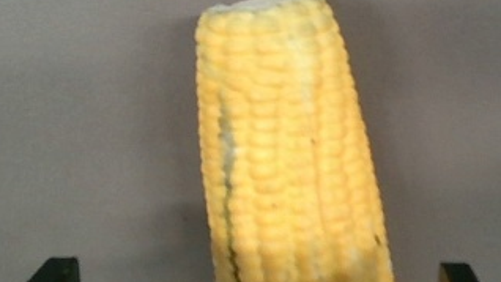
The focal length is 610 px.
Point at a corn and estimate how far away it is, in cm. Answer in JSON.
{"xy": [298, 244], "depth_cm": 14.9}
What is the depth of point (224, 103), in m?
0.148
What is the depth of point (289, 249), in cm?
14.9
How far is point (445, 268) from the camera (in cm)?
14.1
